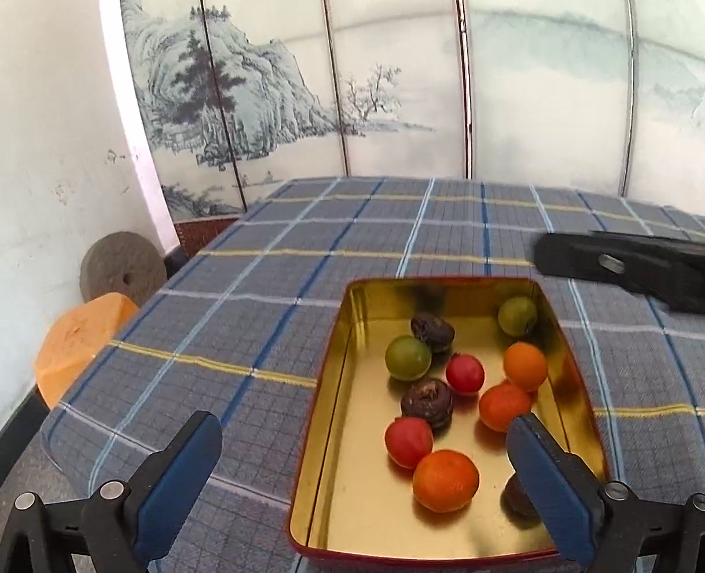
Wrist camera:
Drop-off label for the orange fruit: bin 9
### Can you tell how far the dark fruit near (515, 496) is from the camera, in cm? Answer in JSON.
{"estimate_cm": 16.9}

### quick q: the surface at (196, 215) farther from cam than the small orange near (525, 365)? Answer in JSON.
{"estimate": true}

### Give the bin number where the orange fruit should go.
Bin 9

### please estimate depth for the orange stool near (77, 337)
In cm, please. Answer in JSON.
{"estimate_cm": 67.3}

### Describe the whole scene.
A shiny metal container holding small round items in several colours sits on a table with a checked cloth. Black gripper fingers with blue pads reach in from the bottom of the view, and another dark, blurry part shows at the right. Behind the table are panels painted with a misty landscape, next to a pale wall.

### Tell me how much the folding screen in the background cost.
I can't tell its price from the photo.

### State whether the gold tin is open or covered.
The gold tin is open, with no lid over it.

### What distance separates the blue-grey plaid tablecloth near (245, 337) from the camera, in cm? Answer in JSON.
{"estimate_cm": 35.0}

